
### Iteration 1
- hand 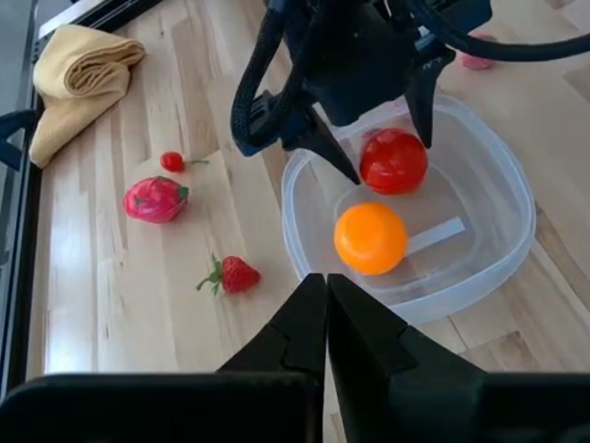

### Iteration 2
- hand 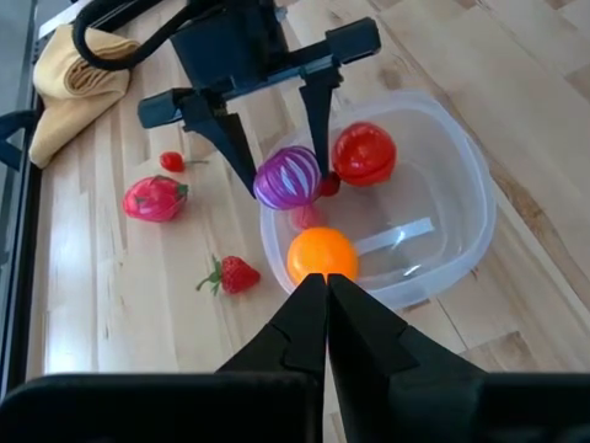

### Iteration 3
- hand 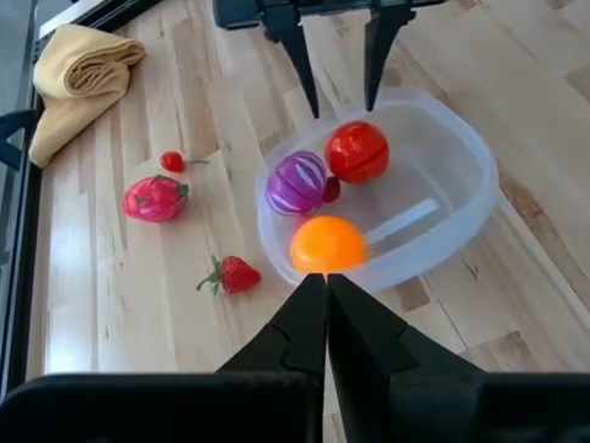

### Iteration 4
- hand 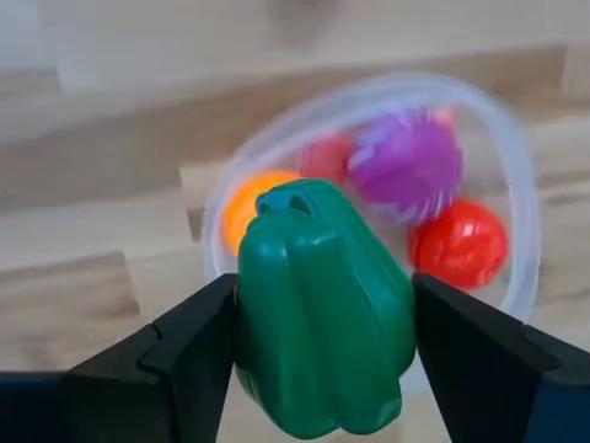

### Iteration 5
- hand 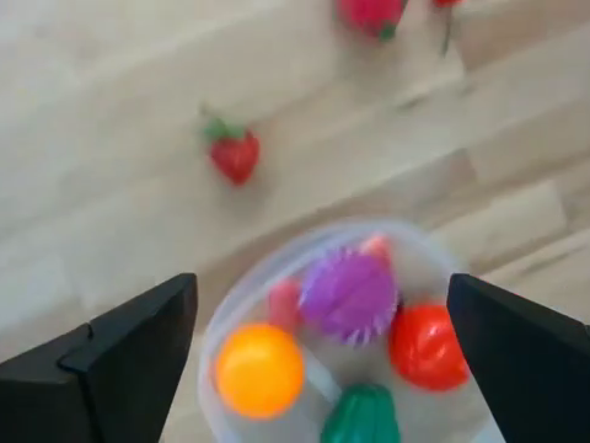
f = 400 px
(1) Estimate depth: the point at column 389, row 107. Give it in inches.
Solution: 10.5
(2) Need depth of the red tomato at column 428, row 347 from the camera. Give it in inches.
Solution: 8.7
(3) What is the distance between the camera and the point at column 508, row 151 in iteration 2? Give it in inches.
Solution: 12.4
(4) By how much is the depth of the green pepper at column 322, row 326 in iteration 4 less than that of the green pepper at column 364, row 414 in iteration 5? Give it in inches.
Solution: 6.7
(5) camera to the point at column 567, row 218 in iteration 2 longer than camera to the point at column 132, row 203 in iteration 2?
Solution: No.
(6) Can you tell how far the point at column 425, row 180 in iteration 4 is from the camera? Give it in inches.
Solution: 7.2
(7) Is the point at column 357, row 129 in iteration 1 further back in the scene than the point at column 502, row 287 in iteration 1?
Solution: Yes.
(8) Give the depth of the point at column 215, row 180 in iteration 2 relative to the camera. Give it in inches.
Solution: 16.7
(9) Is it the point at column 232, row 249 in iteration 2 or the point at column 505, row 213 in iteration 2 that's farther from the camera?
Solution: point at column 232, row 249 in iteration 2
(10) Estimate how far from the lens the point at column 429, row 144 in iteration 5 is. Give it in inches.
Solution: 10.5
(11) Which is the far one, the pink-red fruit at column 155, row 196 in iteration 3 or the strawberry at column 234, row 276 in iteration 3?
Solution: pink-red fruit
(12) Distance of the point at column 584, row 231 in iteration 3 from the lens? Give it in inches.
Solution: 10.6
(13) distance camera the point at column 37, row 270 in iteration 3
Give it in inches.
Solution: 18.6
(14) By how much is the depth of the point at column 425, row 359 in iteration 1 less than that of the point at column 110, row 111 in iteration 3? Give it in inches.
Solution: 19.7
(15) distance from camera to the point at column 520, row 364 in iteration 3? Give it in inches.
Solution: 9.8
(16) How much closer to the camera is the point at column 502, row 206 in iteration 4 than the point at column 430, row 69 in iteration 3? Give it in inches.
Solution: 4.8
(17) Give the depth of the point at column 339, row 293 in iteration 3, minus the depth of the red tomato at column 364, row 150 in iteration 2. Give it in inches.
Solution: -8.2
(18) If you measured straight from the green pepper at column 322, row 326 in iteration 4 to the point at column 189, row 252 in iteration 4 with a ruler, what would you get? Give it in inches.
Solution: 6.1
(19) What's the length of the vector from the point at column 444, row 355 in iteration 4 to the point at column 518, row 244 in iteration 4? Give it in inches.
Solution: 8.6
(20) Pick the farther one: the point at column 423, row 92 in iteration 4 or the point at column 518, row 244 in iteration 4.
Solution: point at column 518, row 244 in iteration 4
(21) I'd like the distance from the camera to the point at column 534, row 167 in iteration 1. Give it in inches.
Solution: 11.9
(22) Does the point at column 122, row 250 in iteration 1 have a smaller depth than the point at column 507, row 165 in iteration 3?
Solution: No.
